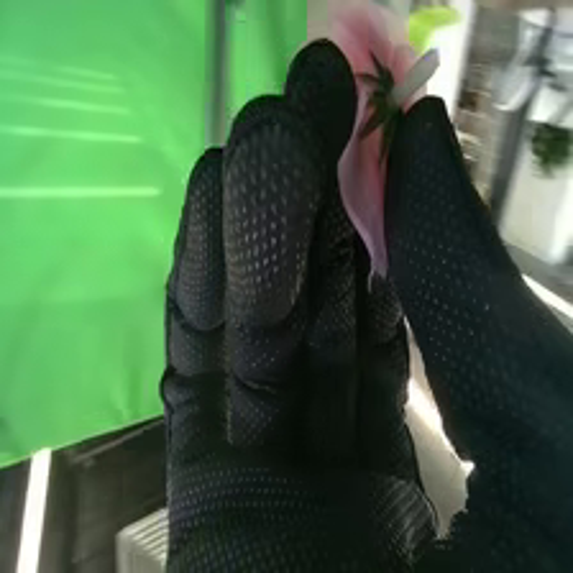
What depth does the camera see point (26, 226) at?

81.7 centimeters

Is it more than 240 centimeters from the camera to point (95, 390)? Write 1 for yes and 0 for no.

0

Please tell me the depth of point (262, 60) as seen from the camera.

111.8 centimeters

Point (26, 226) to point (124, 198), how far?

25.1 centimeters

